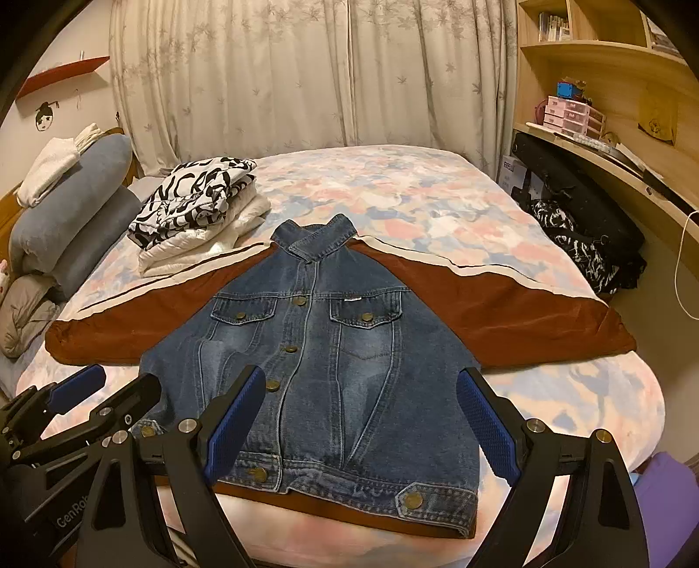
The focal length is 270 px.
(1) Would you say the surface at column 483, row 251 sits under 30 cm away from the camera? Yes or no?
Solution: No
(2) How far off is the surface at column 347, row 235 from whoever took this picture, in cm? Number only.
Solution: 53.2
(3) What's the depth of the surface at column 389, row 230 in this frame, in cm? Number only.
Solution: 57.8
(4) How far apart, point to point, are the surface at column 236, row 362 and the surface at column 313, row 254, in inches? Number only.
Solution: 10.0
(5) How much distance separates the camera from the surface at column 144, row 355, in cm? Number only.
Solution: 32.8
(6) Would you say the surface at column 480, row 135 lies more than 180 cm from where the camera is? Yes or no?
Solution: No
